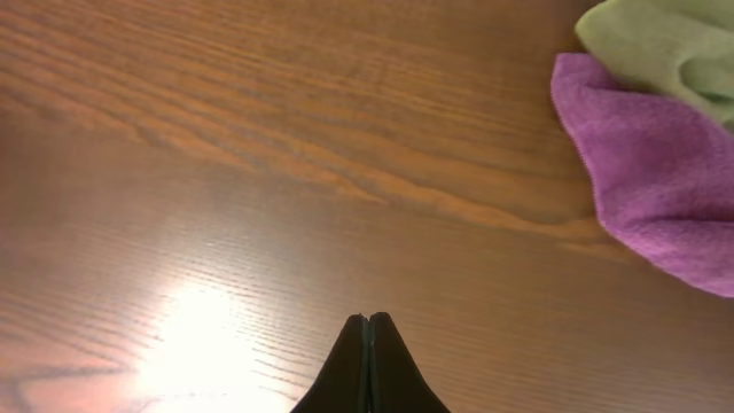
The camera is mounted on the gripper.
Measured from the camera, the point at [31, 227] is 30 centimeters away.
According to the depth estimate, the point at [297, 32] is 29 centimeters from the camera.
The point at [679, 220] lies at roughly 26 centimeters from the camera.
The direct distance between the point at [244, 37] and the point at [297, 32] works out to 4 centimeters.
